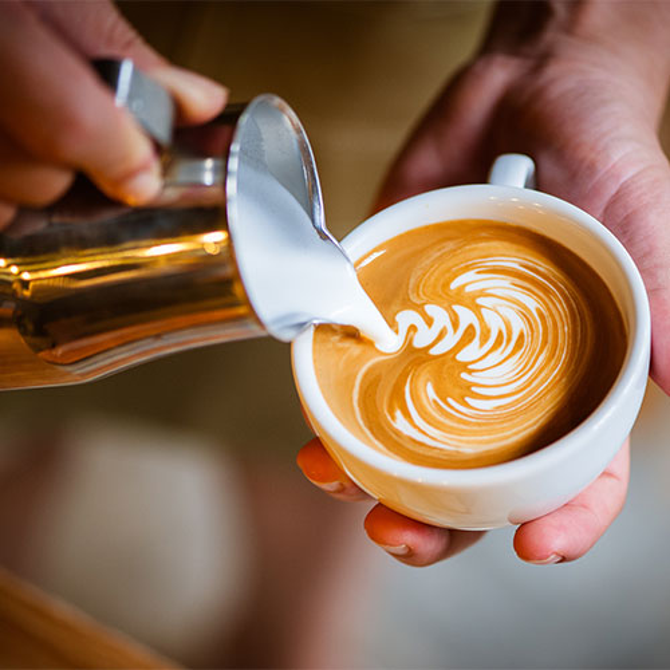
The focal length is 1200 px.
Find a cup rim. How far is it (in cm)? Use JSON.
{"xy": [533, 457], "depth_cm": 30.3}
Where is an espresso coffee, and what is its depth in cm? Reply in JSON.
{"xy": [472, 346], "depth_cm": 35.1}
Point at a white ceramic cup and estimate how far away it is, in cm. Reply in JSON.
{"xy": [542, 465], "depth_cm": 30.2}
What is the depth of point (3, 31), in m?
0.26
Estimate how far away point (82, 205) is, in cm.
28.5
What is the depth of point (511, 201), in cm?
36.2
